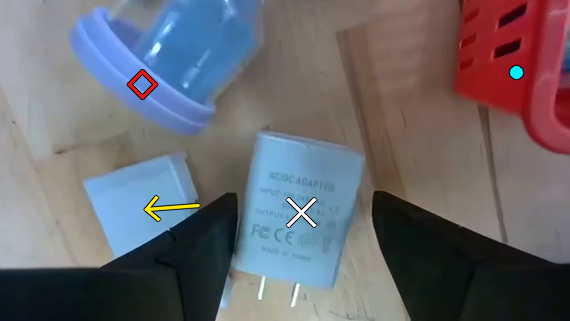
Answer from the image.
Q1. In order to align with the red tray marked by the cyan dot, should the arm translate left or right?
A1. right

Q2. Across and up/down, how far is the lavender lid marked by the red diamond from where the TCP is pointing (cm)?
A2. 4.6 cm left / 4.7 cm up

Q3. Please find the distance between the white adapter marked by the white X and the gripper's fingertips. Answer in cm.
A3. around 1.5 cm

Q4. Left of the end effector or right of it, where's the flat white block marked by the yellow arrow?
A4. left

